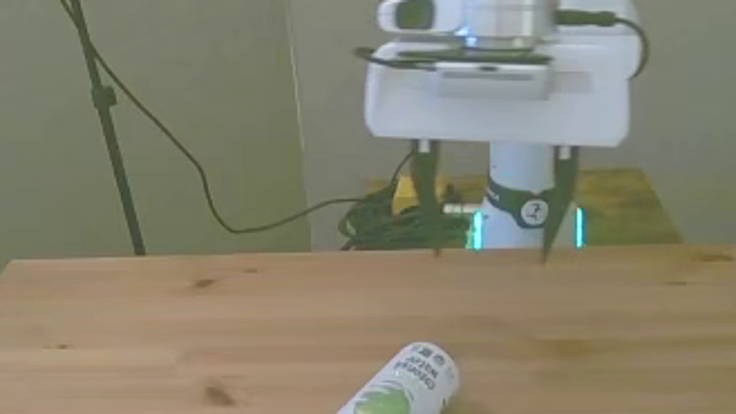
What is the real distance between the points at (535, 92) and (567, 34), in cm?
4.7
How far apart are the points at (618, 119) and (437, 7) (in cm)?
15.4
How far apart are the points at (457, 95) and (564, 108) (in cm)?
8.0
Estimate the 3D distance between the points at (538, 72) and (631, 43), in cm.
7.0
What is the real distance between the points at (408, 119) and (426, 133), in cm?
1.7
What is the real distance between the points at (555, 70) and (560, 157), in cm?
6.6
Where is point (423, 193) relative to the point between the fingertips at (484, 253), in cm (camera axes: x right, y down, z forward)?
-5.0, -4.7, -2.0
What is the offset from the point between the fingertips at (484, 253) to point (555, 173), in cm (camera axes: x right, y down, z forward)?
5.0, -5.8, -4.8
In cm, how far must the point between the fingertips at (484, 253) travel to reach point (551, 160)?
9.7
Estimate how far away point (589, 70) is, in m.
0.632
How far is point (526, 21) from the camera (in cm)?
61.1
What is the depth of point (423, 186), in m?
0.698
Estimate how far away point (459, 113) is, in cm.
66.3
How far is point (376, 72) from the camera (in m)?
0.659
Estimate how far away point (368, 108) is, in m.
0.674
